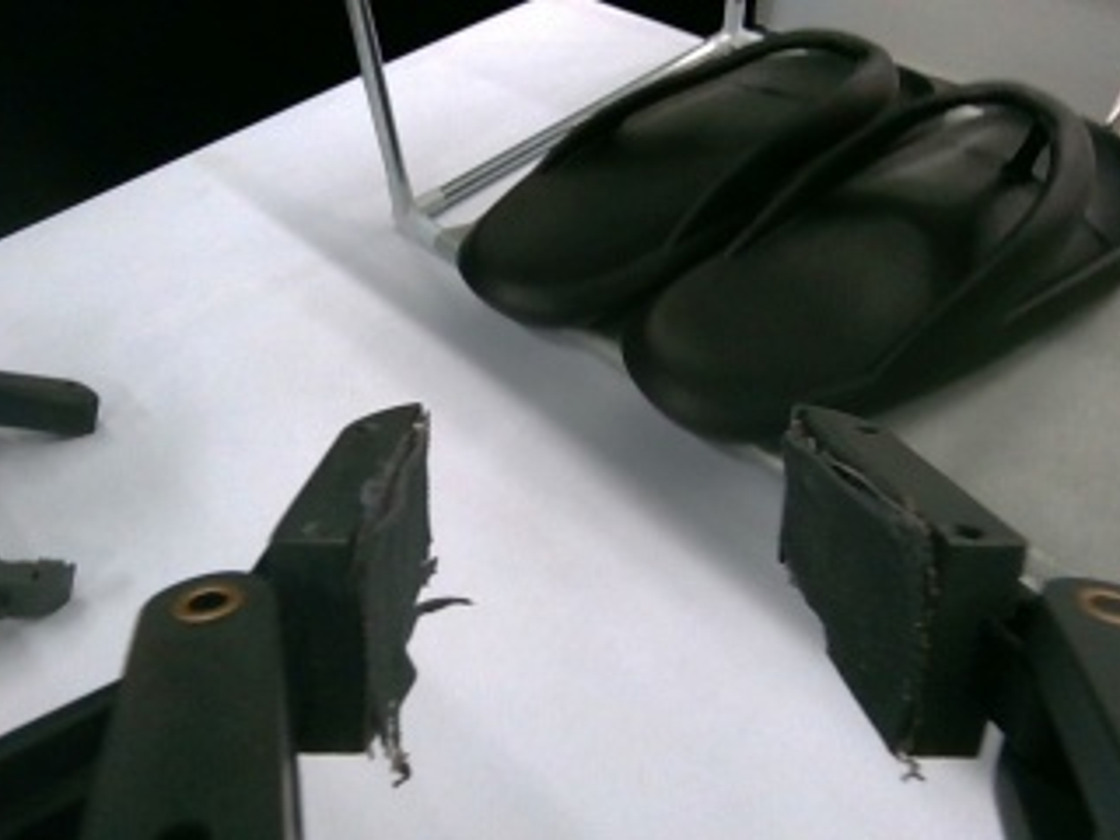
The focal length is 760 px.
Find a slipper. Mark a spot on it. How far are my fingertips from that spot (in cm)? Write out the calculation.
Where the fingertips would meet: at (601, 463), depth ~ 11.2 cm
Slipper: at (981, 211), depth ~ 30.6 cm
Ahead = object depth - fingertip depth = 30.6 - 11.2 = 19.4 cm
Right of the fingertips ~ 16.9 cm
Down from the fingertips ~ -9.0 cm
Distance = sqrt(ahead**2 + right**2 + down**2) = sqrt(19.4**2 + 16.9**2 + (-9.0)**2) = 27.3 cm
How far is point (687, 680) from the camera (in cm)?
23.3
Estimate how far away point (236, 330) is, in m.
0.35
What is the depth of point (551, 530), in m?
0.27
